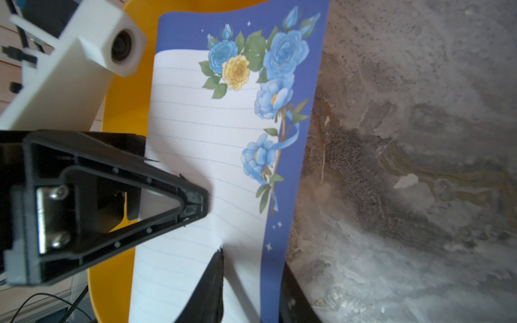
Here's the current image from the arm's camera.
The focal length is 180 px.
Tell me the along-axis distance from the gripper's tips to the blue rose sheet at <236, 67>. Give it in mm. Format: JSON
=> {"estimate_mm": 38}
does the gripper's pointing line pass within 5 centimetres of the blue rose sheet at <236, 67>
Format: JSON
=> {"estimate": false}
